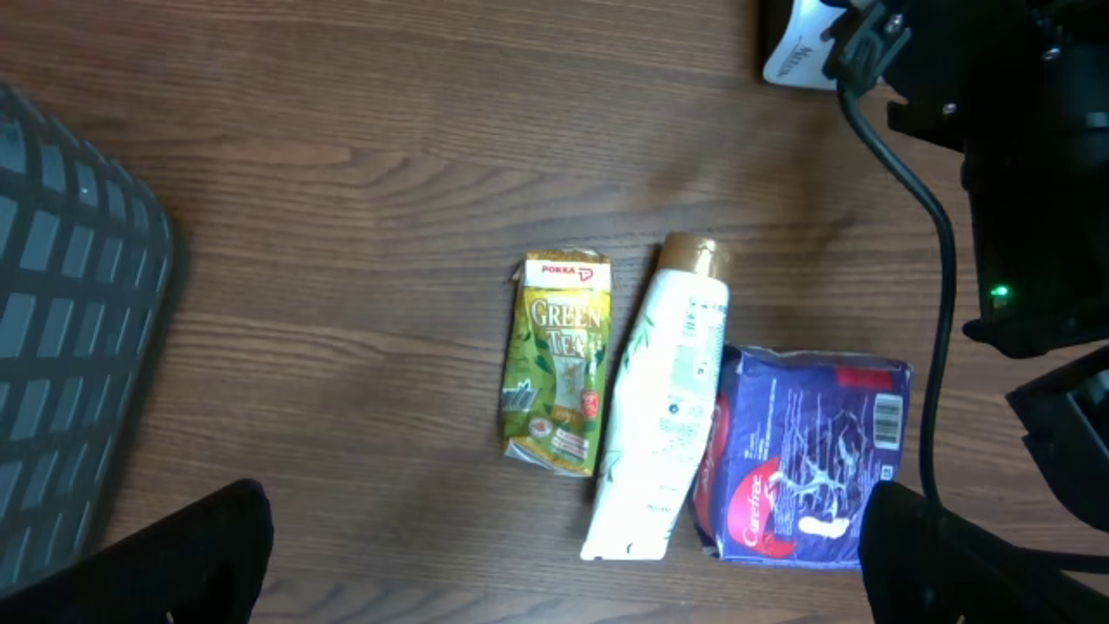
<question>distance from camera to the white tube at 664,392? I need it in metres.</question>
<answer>0.355</answer>
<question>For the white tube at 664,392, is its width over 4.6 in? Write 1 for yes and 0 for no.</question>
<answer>0</answer>
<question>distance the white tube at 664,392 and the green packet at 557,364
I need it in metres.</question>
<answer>0.072</answer>
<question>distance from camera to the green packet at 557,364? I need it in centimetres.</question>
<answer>34.0</answer>
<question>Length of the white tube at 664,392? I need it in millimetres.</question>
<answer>206</answer>
